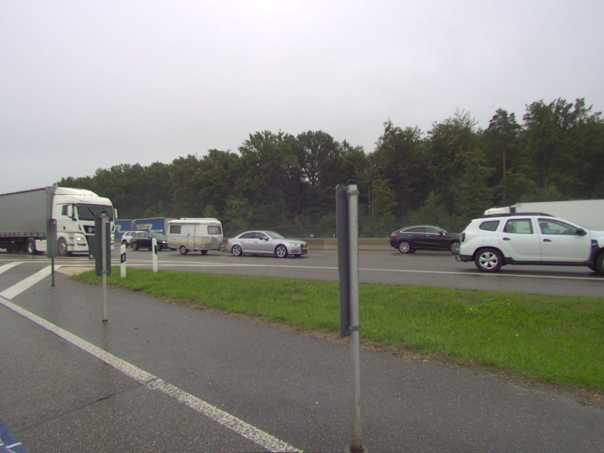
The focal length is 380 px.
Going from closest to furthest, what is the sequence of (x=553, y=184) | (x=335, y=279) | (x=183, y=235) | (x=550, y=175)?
(x=335, y=279) < (x=183, y=235) < (x=553, y=184) < (x=550, y=175)

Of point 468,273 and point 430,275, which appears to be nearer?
point 430,275

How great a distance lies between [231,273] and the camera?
35.1ft

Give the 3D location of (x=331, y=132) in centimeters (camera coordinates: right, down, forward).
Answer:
(19, -60, 250)

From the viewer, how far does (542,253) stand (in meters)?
10.1

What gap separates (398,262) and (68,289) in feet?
37.0

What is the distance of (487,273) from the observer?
10621 millimetres

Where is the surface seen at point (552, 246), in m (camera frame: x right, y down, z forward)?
(6.35, 0.50, 9.93)

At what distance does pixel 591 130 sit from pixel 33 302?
91685mm

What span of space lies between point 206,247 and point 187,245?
109 centimetres

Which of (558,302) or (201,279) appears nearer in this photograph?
(558,302)

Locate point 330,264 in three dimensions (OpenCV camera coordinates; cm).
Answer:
(112, 145, 1502)

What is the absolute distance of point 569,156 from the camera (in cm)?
7373

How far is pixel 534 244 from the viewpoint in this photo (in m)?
10.1

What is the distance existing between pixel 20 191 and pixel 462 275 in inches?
1007

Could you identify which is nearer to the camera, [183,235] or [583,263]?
[583,263]

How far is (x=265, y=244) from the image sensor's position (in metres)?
19.0

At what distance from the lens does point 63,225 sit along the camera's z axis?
20.8 meters

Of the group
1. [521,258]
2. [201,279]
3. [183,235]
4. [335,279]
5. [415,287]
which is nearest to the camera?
[415,287]

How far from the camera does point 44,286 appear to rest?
31.7 ft

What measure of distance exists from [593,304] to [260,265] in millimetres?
9895

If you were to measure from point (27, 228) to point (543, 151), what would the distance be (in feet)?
279

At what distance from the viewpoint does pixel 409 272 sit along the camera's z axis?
1077cm
